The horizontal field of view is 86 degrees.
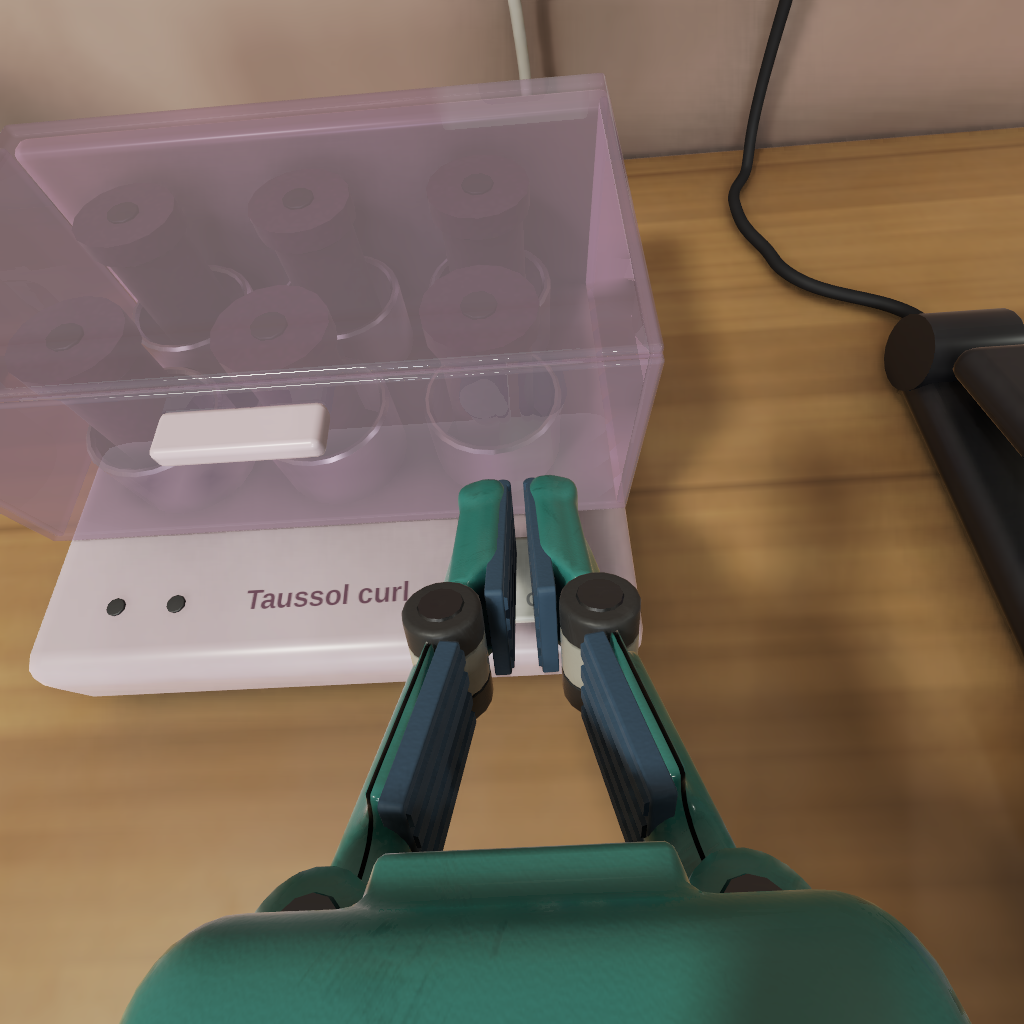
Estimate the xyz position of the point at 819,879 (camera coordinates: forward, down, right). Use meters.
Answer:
(0.167, 0.112, 0.094)

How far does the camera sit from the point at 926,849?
0.169 m

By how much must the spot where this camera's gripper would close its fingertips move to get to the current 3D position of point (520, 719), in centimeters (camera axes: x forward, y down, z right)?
(5.7, 6.4, 0.1)

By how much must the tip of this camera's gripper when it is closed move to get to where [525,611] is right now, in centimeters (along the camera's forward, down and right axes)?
(2.6, 2.1, 0.2)

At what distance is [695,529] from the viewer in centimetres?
22.3

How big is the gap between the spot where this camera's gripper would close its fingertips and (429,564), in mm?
53

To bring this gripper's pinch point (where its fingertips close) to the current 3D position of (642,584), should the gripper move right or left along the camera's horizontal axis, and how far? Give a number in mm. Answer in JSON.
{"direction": "right", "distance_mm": 49}

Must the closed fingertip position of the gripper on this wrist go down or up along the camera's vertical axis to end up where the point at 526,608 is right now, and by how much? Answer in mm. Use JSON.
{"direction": "down", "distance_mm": 20}

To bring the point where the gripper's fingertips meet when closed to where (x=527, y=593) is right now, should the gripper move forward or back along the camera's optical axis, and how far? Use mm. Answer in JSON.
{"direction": "forward", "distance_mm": 28}

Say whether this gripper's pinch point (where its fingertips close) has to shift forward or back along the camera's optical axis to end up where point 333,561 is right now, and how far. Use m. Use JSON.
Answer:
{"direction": "forward", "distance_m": 0.046}

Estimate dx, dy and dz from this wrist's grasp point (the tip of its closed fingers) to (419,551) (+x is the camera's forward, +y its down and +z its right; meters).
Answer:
(0.045, 0.004, -0.033)

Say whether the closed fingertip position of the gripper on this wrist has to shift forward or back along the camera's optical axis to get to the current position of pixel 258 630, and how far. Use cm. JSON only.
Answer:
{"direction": "forward", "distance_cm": 3.6}

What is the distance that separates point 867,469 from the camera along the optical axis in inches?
9.07

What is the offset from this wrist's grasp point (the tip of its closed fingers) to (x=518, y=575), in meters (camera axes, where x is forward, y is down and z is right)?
(0.030, 0.010, 0.000)

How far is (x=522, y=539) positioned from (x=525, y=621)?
0.025m

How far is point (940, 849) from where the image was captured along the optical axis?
0.169 metres

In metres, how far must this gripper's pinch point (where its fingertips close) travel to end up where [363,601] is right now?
0.065

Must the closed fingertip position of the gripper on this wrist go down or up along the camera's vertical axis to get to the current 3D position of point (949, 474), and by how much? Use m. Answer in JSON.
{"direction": "up", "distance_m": 0.024}
